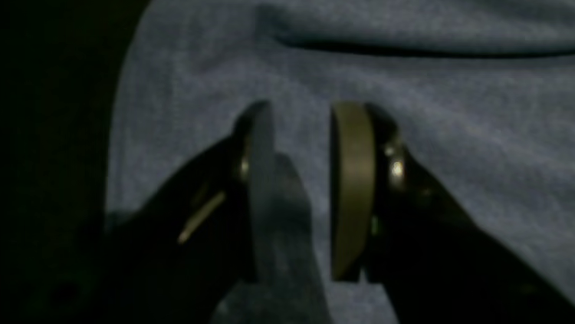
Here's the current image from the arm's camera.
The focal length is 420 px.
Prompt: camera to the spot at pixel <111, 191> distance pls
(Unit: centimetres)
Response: 16.7 centimetres.

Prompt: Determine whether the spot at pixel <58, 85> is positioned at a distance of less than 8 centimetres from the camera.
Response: No.

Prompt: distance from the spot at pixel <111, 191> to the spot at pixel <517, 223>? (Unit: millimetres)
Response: 162 millimetres.

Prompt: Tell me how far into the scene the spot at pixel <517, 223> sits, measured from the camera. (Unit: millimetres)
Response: 163 millimetres.

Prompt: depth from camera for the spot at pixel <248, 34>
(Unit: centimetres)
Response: 19.7 centimetres.

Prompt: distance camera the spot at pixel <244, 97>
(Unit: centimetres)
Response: 18.5 centimetres.

